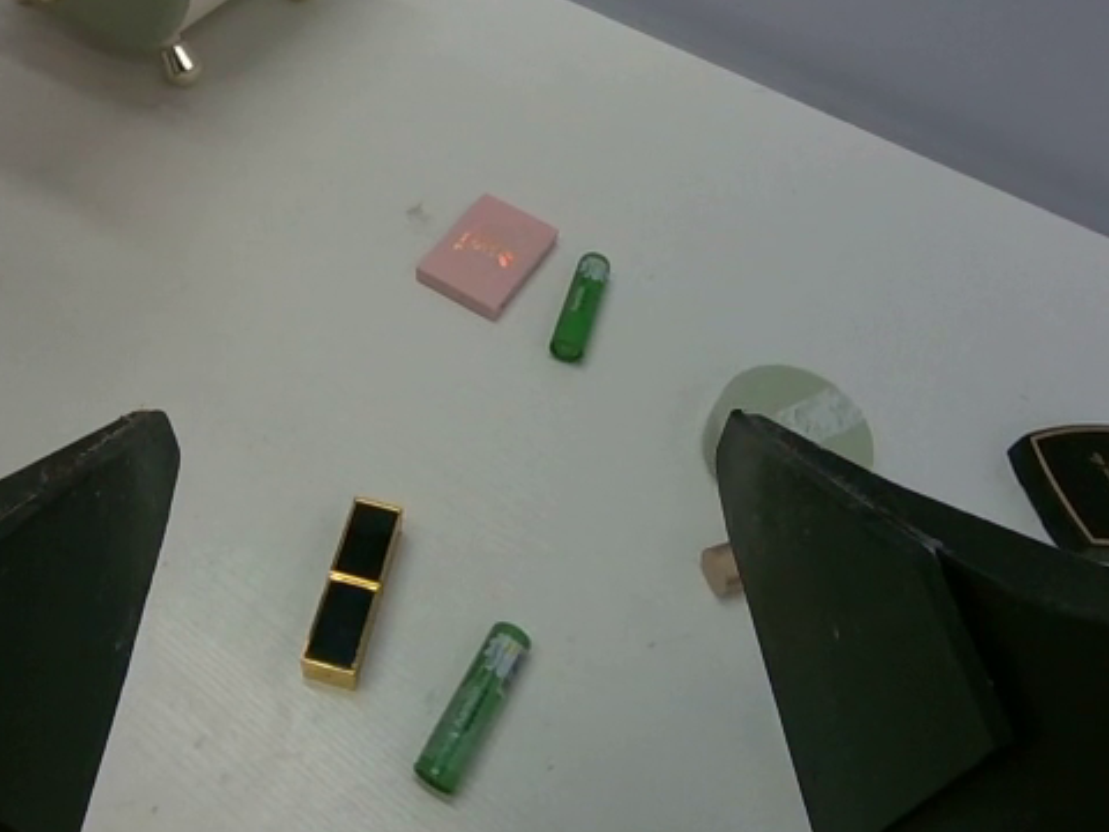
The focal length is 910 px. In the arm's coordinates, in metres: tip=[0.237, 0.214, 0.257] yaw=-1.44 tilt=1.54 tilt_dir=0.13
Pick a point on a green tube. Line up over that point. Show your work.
Green tube: at (465, 722)
Going straight down, the gripper lands at: (397, 782)
Gap right in the image ≈ 0.026 m
Gap up in the image ≈ 0.018 m
Image right, in the arm's axes = (cos(yaw), sin(yaw)) = (cos(-1.44), sin(-1.44)) = (0.130, -0.991)
Image up, in the arm's axes = (-sin(yaw), cos(yaw)) = (0.991, 0.130)
Move = gap right * image right + gap up * image up = 0.026 * (0.130, -0.991) + 0.018 * (0.991, 0.130) = (0.021, -0.023) m
Goal = tip + move = (0.237, 0.214) + (0.021, -0.023) = (0.258, 0.191) m
Distance to move = sqrt(0.021^2 + (-0.023)^2) = 0.031 m
Already lined up (within 0.02 m)? 0.031 >= 0.02, so no
